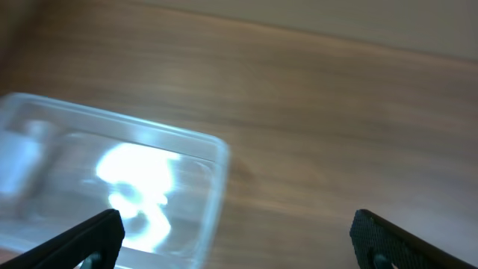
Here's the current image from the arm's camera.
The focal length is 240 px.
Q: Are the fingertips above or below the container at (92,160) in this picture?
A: below
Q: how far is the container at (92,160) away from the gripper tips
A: approx 15.7 in
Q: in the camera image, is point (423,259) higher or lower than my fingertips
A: lower
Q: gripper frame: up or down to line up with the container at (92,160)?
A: down
